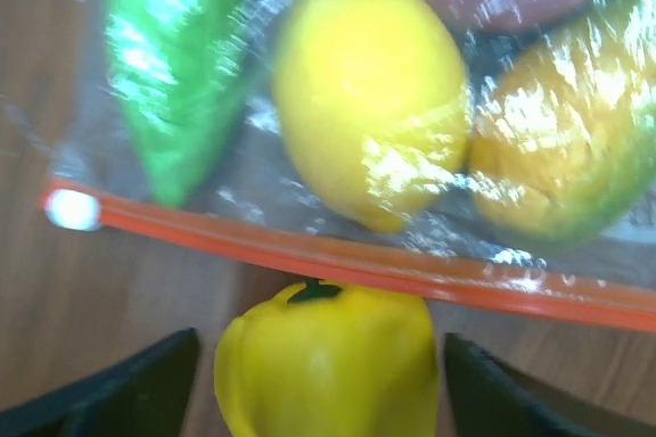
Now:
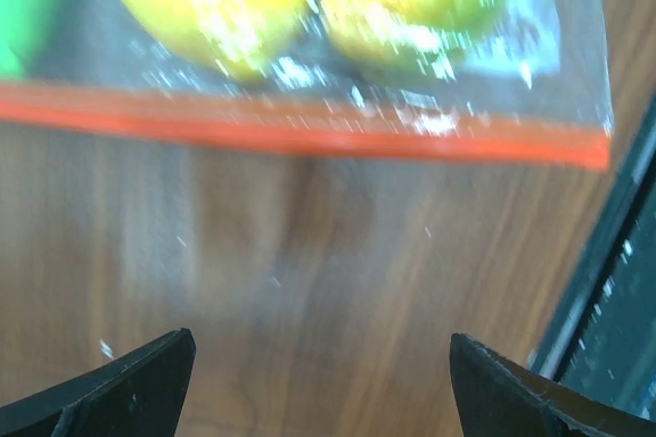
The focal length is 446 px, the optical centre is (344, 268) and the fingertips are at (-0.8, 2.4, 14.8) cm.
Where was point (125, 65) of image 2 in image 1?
[275, 206]
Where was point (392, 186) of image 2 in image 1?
[497, 329]
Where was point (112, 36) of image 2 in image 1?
[269, 184]
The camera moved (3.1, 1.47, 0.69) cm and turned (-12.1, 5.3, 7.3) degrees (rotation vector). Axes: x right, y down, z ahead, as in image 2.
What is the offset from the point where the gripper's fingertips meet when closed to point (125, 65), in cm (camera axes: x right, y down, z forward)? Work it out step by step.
In image 1: (275, 206)
Lens distortion: small
Without the rotation = (275, 206) rotated by (12.1, -5.3, -7.3) degrees = (213, 116)
Shift in x = 213 − 125 = 88 px
Pixels from centre = 213 − 344 = -131 px
Depth = (focal length × move right − pixels from centre × move ahead) / shift = (446 × 3.1 − (-131) × 0.69) / 88 = (1382.6 − (-90.39)) / 88 = 1472.99 / 88 = 16.7 cm
Right of the camera = (x − centre x) × depth / focal length = (125 − 344) × 16.7 / 446 = -8.2 cm
Down from the camera = (y − centre y) × depth / focal length = (65 − 268) × 16.7 / 446 = -7.6 cm
From the fingertips = (right, down, depth) − fingertips = (-8.2, -7.6, 16.7) − (-0.8, 2.4, 14.8) = (-7.4, -10.0, 1.9) cm
Between the fingers? no
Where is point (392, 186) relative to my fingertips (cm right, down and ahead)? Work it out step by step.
In image 1: (497, 329)
Lens distortion: small
Without the rotation = (497, 329) rotated by (12.1, -5.3, -7.3) degrees = (452, 217)
Shift in x = 452 − 392 = 60 px
Pixels from centre = 452 − 344 = 108 px
Depth = (focal length × move right − pixels from centre × move ahead) / shift = (446 × 3.1 − 108 × 0.69) / 60 = (1382.6 − 74.52) / 60 = 1308.08 / 60 = 21.8 cm
Right of the camera = (x − centre x) × depth / focal length = (392 − 344) × 21.8 / 446 = 2.3 cm
Down from the camera = (y − centre y) × depth / focal length = (186 − 268) × 21.8 / 446 = -4.0 cm
From the fingertips = (right, down, depth) − fingertips = (2.3, -4.0, 21.8) − (-0.8, 2.4, 14.8) = (3.1, -6.4, 7.0) cm
Between the fingers? no
